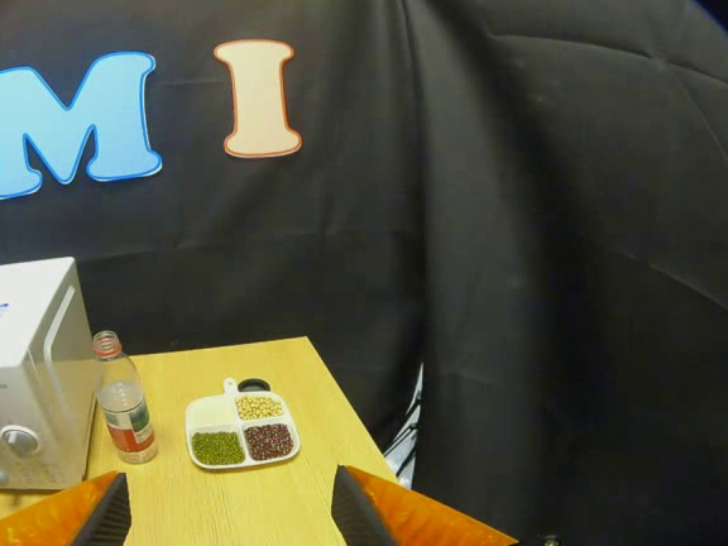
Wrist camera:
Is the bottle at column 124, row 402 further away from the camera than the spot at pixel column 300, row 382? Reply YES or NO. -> NO
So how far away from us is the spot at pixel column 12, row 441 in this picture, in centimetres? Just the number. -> 25.1
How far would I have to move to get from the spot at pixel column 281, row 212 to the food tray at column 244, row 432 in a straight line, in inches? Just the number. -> 19.8
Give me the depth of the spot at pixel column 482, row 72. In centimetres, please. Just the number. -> 66.9
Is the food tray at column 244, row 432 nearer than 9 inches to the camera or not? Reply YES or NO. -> NO
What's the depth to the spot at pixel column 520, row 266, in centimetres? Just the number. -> 69.8
